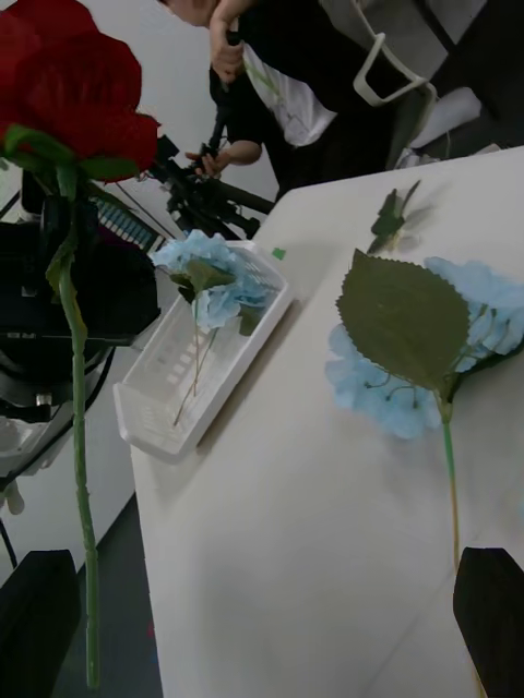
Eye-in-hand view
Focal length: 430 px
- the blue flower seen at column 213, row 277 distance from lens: 722 millimetres
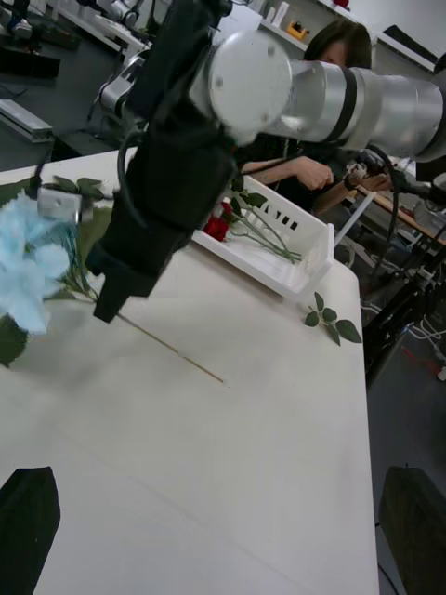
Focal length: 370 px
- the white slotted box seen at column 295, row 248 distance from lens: 904 millimetres
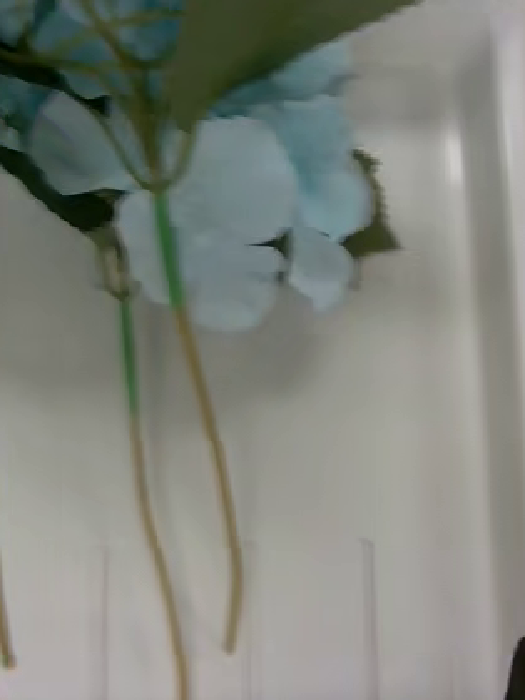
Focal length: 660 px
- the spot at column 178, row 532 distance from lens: 263 millimetres
